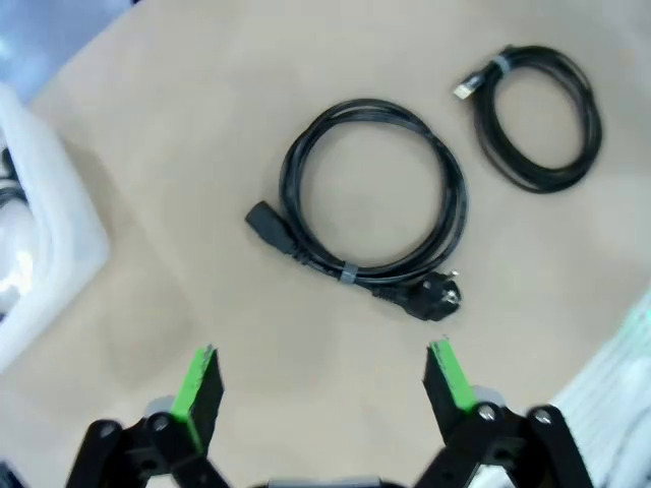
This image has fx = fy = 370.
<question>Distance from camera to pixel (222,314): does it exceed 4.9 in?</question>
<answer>yes</answer>
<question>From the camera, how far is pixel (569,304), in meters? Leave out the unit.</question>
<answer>0.306</answer>
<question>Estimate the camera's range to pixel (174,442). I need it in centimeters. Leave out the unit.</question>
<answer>8.1</answer>
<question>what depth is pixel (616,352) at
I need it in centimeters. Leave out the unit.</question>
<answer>31.0</answer>
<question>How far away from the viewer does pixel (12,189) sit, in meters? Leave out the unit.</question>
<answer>0.266</answer>
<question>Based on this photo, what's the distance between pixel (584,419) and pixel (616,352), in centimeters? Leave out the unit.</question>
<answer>8.5</answer>
